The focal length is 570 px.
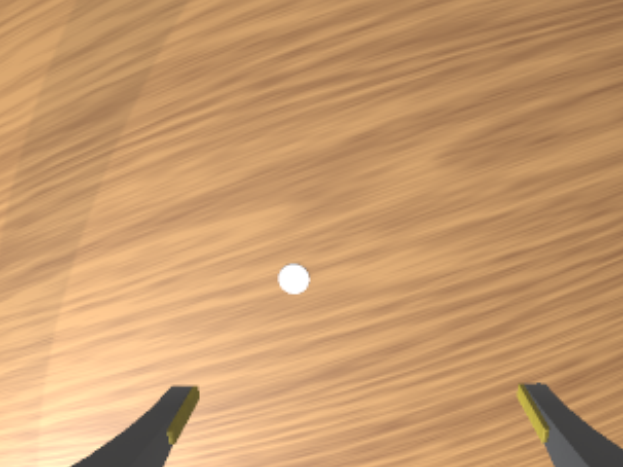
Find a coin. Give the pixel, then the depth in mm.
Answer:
(292, 278), 373 mm

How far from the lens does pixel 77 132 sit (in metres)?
0.368

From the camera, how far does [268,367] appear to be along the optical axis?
1.276 ft

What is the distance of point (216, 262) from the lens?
1.238 feet

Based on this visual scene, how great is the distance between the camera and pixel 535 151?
0.347 meters

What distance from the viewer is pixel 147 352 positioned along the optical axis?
1.295ft

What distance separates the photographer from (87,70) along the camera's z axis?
1.181ft

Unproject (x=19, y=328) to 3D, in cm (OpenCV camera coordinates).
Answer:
(-22.9, 7.5, 40.1)

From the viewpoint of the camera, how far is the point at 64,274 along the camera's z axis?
1.276 ft

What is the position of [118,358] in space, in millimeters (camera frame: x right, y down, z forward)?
(-144, 93, 398)

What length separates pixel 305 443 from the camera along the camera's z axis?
39.9 cm
